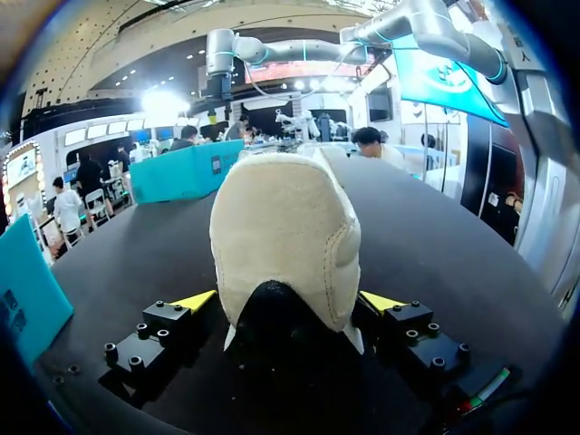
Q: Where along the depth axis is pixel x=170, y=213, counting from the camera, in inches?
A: 15.3
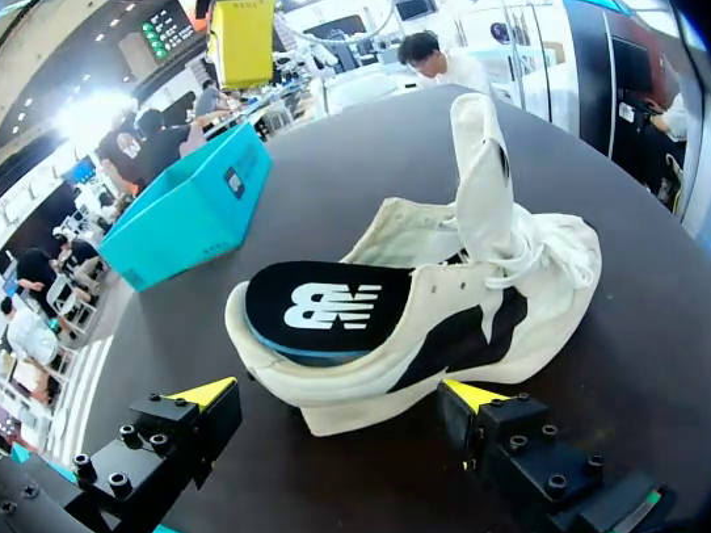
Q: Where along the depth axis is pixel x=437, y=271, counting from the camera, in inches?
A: 4.4
